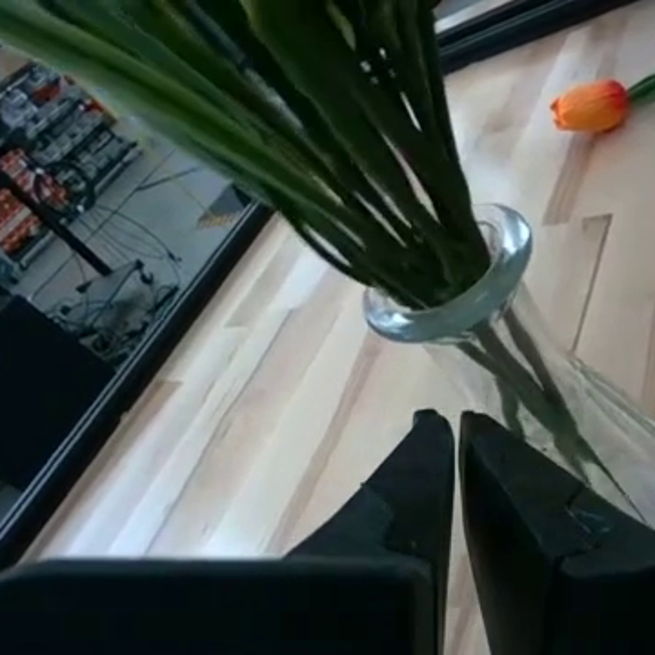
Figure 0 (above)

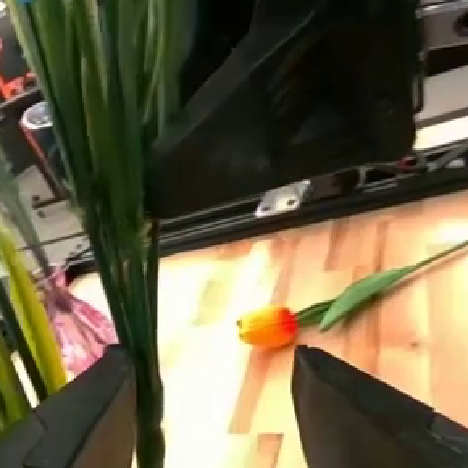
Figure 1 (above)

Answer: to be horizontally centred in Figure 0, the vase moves left.
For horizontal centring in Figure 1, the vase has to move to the right.
